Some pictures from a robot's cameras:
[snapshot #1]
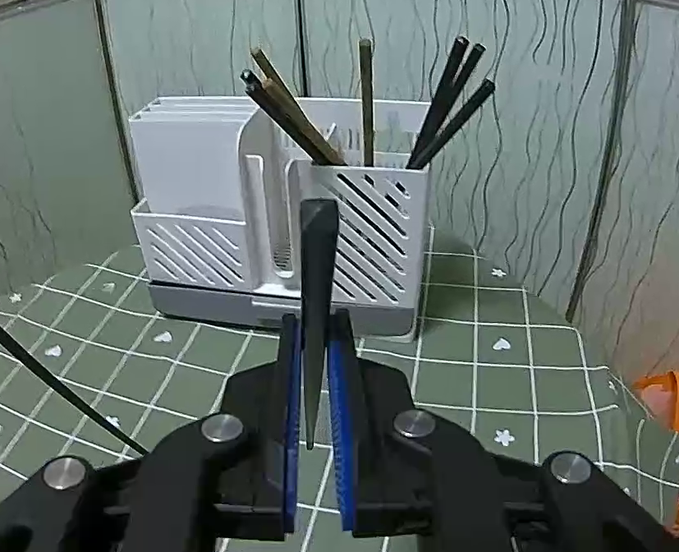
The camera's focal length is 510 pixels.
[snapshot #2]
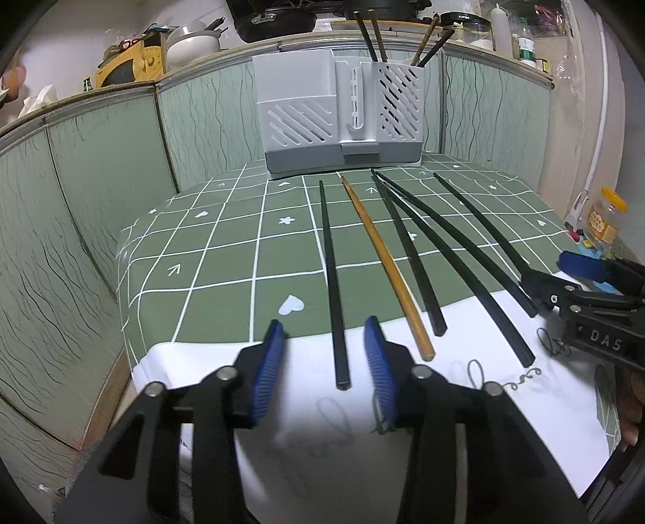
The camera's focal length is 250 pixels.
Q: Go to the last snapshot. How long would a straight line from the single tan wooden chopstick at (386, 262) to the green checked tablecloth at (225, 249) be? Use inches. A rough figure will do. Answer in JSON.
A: {"result_in": 5}
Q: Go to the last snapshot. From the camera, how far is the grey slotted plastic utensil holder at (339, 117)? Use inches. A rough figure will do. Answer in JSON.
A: {"result_in": 11}
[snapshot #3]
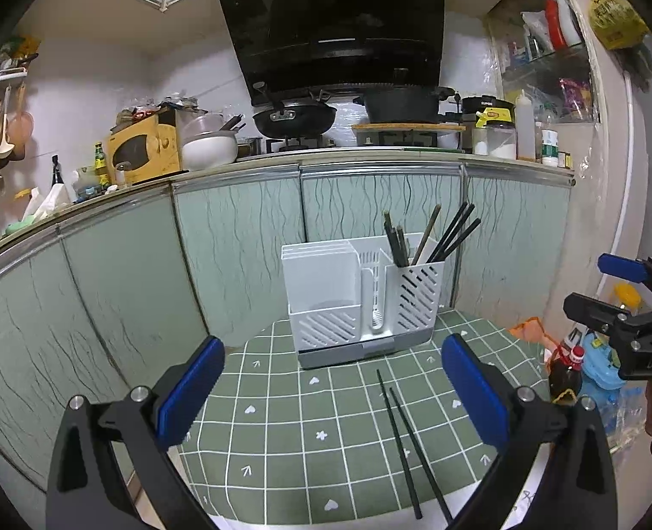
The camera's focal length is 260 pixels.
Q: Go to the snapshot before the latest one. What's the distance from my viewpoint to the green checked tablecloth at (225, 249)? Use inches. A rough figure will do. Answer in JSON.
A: {"result_in": 8}
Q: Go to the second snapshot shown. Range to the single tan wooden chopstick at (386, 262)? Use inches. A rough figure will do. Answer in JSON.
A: {"result_in": 6}
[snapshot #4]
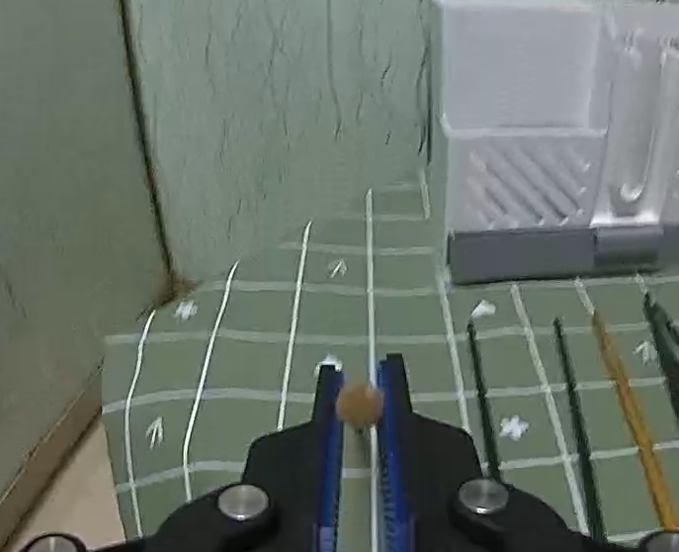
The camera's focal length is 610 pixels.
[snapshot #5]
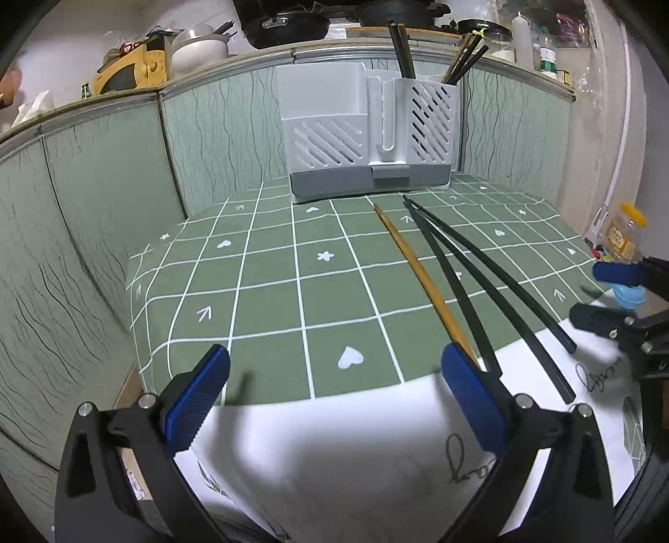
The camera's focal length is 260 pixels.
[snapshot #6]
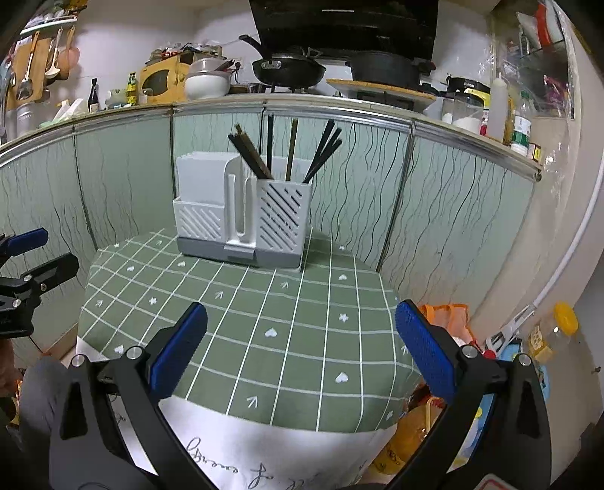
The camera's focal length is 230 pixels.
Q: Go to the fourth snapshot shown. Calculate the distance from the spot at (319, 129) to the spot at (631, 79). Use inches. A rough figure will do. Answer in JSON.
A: {"result_in": 21}
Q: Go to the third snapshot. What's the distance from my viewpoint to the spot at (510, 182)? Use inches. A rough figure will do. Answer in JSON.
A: {"result_in": 23}
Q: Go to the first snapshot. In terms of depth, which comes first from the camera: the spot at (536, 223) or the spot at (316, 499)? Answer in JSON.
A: {"result": "spot at (316, 499)"}
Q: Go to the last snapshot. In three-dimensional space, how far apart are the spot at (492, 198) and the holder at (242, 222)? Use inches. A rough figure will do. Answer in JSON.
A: {"result_in": 26}
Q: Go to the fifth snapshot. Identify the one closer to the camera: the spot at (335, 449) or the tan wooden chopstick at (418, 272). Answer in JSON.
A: {"result": "spot at (335, 449)"}
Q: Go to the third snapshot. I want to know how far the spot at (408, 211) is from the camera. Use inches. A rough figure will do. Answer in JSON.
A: {"result_in": 27}
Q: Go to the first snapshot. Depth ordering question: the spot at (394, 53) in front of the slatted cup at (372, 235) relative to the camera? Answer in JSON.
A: {"result": false}
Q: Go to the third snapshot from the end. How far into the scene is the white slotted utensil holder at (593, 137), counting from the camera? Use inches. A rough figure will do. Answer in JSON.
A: {"result_in": 14}
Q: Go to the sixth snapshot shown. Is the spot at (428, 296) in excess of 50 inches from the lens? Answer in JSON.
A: {"result": false}
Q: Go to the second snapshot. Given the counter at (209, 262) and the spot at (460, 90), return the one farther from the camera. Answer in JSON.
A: {"result": "spot at (460, 90)"}
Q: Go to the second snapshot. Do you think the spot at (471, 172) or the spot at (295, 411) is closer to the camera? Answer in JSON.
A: {"result": "spot at (295, 411)"}
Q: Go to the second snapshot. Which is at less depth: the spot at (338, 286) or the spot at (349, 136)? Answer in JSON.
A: {"result": "spot at (338, 286)"}
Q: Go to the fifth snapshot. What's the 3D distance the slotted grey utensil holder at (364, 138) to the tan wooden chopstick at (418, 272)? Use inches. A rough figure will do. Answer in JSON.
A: {"result_in": 8}
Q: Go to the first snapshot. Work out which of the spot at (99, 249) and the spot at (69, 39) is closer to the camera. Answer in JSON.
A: {"result": "spot at (69, 39)"}
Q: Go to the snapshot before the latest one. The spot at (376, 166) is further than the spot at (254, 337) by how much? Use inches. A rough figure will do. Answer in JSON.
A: {"result_in": 6}
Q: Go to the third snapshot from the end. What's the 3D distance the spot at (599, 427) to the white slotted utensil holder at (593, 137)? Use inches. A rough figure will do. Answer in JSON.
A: {"result_in": 7}
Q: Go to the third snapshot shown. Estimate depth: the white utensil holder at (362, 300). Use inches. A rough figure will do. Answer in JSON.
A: {"result_in": 15}
